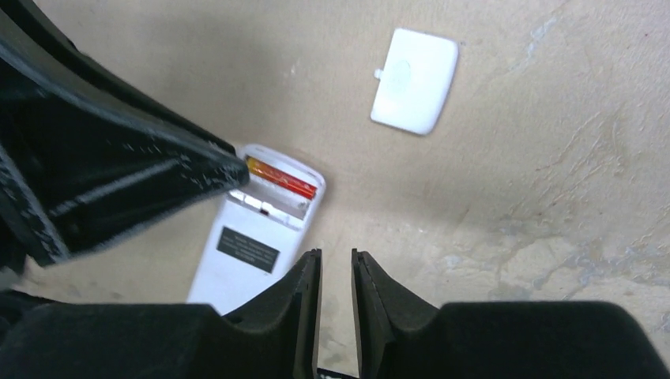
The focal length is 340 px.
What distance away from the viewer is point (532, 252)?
0.657 ft

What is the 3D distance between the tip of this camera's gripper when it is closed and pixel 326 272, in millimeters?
79

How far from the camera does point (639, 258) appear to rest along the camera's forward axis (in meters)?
0.193

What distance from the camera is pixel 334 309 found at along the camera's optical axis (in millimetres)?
229

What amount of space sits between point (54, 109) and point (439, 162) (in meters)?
0.171

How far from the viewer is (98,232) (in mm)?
138

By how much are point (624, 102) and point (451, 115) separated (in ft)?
0.281

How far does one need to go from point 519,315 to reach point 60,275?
321 mm

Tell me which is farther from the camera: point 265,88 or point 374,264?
point 265,88

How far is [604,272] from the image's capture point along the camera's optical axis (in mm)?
197

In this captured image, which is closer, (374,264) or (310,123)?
(374,264)

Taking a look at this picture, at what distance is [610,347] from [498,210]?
0.178 m

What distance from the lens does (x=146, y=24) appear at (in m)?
0.195

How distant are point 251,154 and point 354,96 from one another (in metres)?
0.067

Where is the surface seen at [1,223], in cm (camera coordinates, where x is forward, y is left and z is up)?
(11.6, 11.7, -1.0)

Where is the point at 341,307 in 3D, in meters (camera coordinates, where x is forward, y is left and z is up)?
(0.228, 0.000, -0.075)

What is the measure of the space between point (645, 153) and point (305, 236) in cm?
19.2

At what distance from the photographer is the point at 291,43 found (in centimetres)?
18.7

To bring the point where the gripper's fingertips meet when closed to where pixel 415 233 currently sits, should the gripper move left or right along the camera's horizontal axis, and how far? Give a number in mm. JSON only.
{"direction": "right", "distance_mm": 47}

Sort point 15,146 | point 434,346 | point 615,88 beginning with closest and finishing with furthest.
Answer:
point 434,346 < point 15,146 < point 615,88

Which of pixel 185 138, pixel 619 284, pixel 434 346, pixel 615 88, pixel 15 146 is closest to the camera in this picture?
pixel 434 346

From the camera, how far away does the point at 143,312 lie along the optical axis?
3.4cm

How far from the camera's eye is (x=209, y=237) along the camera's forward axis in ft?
0.683

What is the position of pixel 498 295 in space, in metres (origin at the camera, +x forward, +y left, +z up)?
(0.210, -0.097, -0.063)

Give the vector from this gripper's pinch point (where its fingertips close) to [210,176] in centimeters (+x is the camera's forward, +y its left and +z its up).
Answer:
(1.1, 5.9, 3.4)

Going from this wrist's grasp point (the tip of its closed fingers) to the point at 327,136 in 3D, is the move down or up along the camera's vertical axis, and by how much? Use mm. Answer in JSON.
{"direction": "up", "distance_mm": 60}

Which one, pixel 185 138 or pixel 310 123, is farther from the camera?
pixel 310 123
